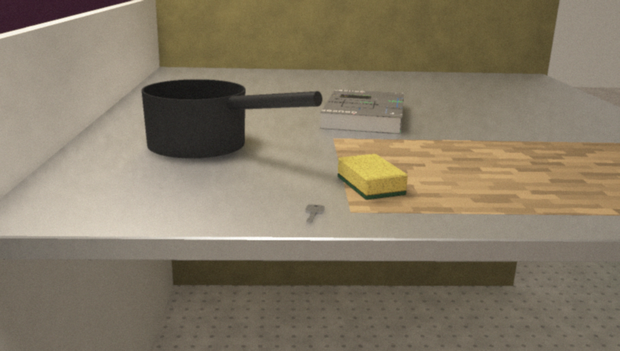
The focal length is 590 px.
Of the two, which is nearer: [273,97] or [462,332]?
[273,97]

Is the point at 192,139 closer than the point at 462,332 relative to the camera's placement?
Yes

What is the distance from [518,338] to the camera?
5.688ft

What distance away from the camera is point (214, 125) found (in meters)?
0.929

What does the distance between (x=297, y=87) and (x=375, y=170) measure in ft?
2.366

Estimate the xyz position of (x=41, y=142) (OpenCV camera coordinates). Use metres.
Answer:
(-0.406, -0.050, 0.889)

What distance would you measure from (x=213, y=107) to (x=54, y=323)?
17.01 inches

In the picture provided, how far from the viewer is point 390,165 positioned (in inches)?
32.71

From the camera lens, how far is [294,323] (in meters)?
1.775

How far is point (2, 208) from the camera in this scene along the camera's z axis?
28.93 inches

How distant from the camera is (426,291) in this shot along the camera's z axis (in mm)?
1970

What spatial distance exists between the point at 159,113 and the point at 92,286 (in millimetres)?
418

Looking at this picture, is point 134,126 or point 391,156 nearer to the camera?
point 391,156

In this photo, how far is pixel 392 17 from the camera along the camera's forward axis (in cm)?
169.6

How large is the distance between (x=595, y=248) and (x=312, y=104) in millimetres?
408

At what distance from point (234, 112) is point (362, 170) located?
25.7 centimetres

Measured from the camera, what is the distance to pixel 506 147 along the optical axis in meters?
1.037

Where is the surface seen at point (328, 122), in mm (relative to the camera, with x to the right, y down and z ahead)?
(35, -101, 1118)

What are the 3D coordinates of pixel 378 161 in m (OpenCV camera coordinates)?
(0.098, -0.021, 0.848)

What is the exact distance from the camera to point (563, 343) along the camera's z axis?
5.628 feet

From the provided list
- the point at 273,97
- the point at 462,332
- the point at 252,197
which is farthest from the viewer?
the point at 462,332

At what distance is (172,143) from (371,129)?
0.380 meters

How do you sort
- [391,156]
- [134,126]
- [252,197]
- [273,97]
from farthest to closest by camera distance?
[134,126] > [391,156] > [273,97] > [252,197]
